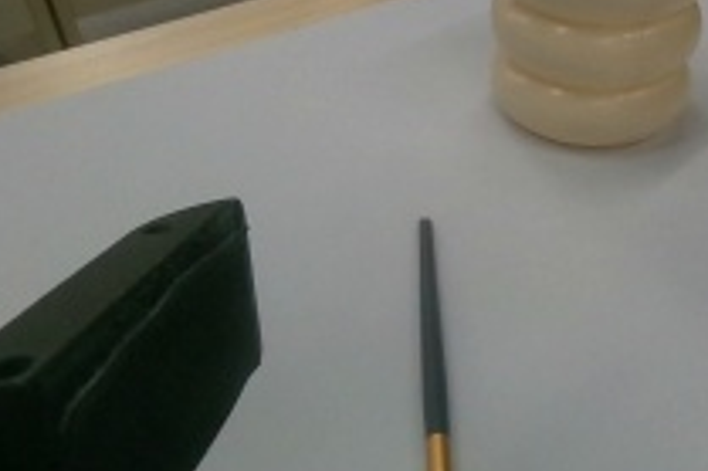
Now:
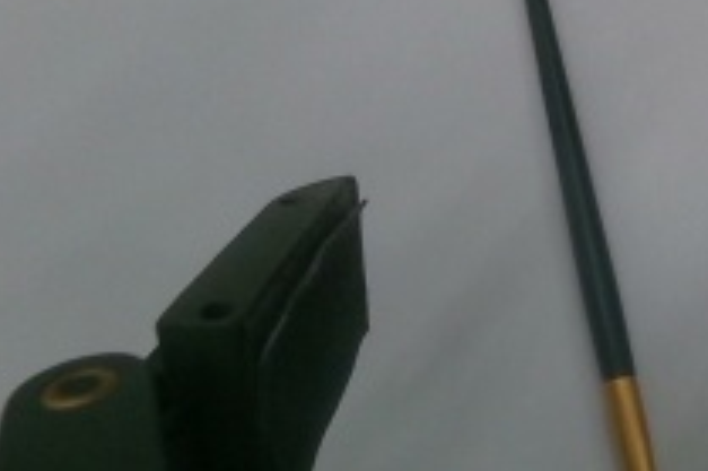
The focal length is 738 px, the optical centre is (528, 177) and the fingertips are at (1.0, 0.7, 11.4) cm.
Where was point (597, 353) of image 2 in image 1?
[425, 421]
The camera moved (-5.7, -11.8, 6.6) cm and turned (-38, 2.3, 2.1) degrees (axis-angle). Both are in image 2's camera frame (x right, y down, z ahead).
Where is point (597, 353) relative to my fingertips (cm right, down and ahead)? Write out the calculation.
Same point in image 1: (425, 421)
Lens distortion: small
With the camera's turn undone = (425, 421) rotated by (38, -2.3, -2.1) degrees = (392, -83)
Parallax in y = -83 - 353 = -436 px
Pixels from centre = -83 - 177 = -260 px
Depth = (focal length × move down - pixels from centre × move ahead) / parallax = (738 × (-11.8) - (-260) × 6.6) / (-436) = (-8708.4 - (-1716)) / (-436) = -6992.4 / (-436) = 16.0 cm
Right of the camera = (x - centre x) × depth / focal length = (597 - 528) × 16.0 / 738 = 1.5 cm
Down from the camera = (y - centre y) × depth / focal length = (353 - 177) × 16.0 / 738 = 3.8 cm
Offset = (right, down, depth) - fingertips = (1.5, 3.8, 16.0) - (1.0, 0.7, 11.4) = (0.5, 3.1, 4.6) cm
Between the fingers? no
